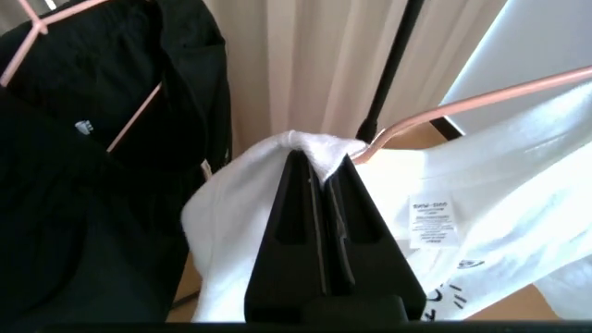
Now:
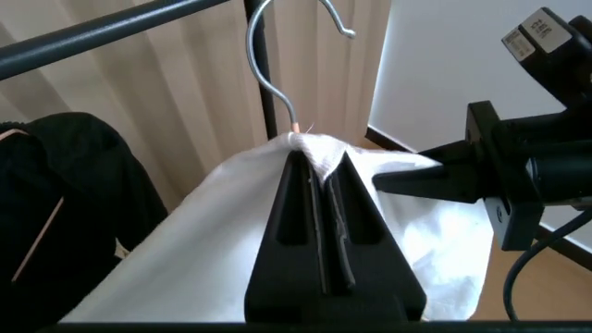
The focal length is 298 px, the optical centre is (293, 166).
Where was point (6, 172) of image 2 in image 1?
[117, 36]
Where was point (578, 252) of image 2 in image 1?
out of view
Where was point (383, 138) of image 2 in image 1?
[448, 125]
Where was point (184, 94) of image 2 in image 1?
[278, 18]
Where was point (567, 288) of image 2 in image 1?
out of view
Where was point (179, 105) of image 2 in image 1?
[269, 29]
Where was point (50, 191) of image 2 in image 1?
[149, 74]
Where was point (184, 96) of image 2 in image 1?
[277, 20]
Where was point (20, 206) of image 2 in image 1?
[121, 79]
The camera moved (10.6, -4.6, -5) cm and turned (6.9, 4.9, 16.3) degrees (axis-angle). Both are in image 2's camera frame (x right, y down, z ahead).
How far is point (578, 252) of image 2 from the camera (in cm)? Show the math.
Same point in image 1: out of view, so can't triangulate
Estimated depth ~ 112.4 cm
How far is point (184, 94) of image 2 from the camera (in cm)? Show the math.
Same point in image 1: (278, 18)
Lens distortion: small
Corrected for the turn = (278, 18) rotated by (-6.9, -4.9, -16.3) degrees = (219, 71)
Disparity in x = 219 - 184 = 35 px
Pixels from centre = 219 - 293 = -74 px
Depth = (focal length * move right - pixels from centre * move ahead) / disparity = (298 * 10.6 - (-74) * (-5)) / 35 = (3158.8 - 370) / 35 = 2788.8 / 35 = 79.7 cm
